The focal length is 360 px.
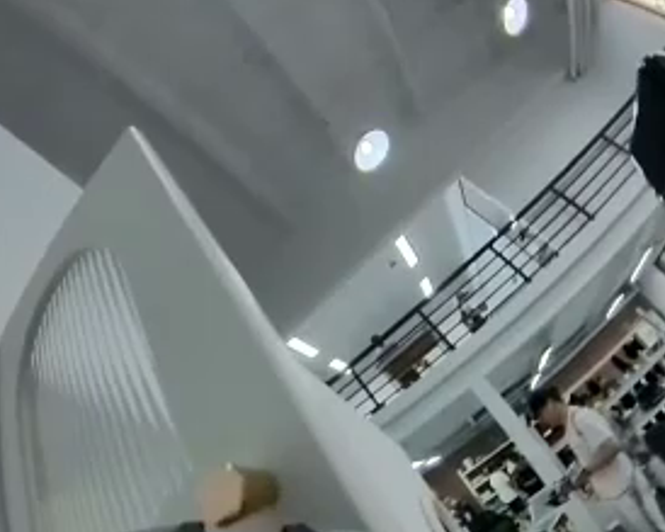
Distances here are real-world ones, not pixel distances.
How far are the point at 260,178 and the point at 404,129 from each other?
2.60 meters

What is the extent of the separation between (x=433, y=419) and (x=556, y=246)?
303.9cm

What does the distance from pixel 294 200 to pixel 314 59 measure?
2206 millimetres

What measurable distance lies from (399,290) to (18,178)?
285.55 inches

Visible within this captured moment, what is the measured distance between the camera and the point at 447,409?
15.734 ft

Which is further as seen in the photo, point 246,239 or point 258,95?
point 246,239

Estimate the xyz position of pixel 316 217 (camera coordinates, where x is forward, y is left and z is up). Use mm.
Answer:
(6452, 261, 844)

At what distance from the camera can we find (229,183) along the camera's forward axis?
17.712ft

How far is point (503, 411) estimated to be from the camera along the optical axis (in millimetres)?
4081

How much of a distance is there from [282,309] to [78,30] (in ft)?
16.91

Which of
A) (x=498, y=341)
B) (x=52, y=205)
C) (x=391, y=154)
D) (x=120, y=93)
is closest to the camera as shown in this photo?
(x=52, y=205)

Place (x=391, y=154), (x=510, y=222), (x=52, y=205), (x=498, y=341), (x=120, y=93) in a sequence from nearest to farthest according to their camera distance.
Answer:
(x=52, y=205) → (x=120, y=93) → (x=498, y=341) → (x=510, y=222) → (x=391, y=154)

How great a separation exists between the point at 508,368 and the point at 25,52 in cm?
718.4

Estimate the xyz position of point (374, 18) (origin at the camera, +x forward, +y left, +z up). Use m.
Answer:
(4.947, -0.694, 3.470)

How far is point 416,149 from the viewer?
6.47 metres

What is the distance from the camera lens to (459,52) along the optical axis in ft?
19.00

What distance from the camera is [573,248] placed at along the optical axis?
458.6 cm

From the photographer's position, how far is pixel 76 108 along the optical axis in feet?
11.61

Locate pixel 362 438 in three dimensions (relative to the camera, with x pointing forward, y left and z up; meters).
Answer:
(2.117, -0.218, -1.049)

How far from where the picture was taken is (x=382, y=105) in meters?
5.86

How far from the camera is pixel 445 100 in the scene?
20.818 ft

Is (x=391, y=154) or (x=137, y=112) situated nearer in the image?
(x=137, y=112)

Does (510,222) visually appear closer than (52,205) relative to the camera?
No
